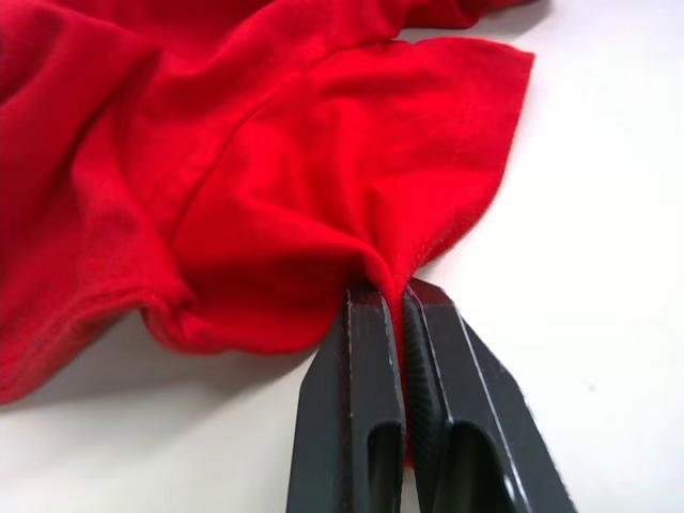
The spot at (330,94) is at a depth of 0.137 m.
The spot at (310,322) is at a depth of 0.092 m.
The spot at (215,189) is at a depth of 0.112 m.
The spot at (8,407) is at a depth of 0.097 m.
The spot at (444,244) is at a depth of 0.108 m.
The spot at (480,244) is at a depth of 0.118 m.
